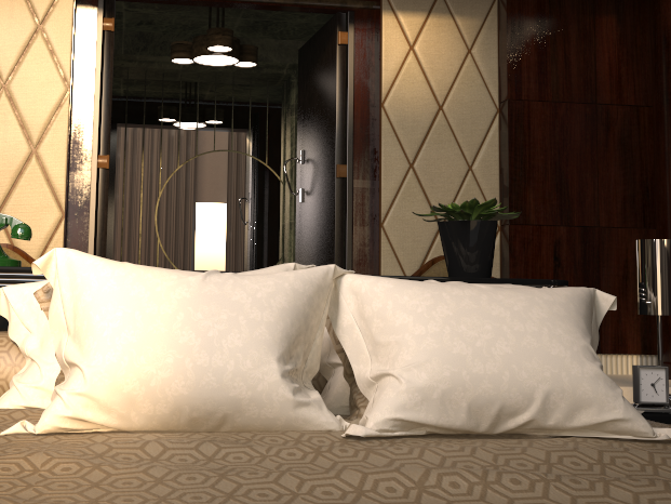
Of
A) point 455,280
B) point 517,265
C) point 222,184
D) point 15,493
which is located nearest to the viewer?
point 15,493

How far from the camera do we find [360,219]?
475cm

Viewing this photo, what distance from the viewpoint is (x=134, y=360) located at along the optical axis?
1461mm

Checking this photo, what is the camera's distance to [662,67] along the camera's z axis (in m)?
4.60

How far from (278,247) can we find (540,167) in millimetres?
2250

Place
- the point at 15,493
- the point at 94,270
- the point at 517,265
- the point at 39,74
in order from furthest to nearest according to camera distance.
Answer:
the point at 517,265, the point at 39,74, the point at 94,270, the point at 15,493

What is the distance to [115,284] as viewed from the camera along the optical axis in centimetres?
154

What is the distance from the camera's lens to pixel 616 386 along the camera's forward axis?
1.62 m

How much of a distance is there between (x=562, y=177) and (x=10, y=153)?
2632 millimetres

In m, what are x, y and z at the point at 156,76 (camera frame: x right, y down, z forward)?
(-1.21, -1.18, 6.34)

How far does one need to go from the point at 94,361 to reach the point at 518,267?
11.3ft

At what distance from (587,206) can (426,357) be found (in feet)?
11.2

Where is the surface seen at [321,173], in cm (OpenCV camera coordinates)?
(-7, -41, 502)

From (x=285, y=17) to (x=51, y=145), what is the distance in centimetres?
197

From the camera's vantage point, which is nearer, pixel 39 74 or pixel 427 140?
pixel 39 74

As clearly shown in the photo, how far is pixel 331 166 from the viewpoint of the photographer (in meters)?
4.86

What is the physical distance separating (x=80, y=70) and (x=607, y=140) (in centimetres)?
260

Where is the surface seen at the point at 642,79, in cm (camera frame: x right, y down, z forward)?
(152, -86, 488)

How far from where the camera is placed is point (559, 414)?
1581mm

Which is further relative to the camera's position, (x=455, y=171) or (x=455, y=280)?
(x=455, y=171)

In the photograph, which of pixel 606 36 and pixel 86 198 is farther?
pixel 606 36

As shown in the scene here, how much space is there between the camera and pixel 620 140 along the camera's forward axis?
4.84m

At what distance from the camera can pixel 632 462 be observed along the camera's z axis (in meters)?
1.34
